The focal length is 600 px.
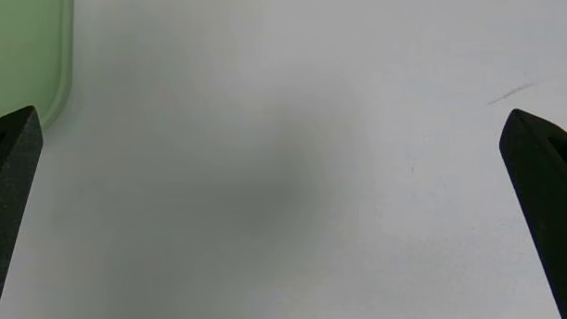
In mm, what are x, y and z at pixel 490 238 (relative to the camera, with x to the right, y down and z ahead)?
(87, 34, 268)

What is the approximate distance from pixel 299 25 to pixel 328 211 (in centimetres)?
8.7

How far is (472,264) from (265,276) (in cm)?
8.8

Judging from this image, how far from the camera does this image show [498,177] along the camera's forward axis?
27.2 centimetres

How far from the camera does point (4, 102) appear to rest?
0.28 m

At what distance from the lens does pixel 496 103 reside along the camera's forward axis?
0.28 metres

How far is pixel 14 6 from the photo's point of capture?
283 mm

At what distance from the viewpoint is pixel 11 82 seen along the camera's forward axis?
27.8 centimetres

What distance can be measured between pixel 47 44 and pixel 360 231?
17.1cm

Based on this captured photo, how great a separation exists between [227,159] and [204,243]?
39mm

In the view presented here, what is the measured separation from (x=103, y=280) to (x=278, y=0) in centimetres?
15.3

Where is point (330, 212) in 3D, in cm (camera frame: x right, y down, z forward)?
(2.0, 2.4, 27.0)

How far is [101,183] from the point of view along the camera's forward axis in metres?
0.27

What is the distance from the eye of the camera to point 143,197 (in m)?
0.27

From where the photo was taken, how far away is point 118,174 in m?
0.27

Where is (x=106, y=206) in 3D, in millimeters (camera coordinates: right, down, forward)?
(-82, 22, 271)

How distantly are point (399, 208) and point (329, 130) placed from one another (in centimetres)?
4.6

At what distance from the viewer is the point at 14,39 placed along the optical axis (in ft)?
0.92
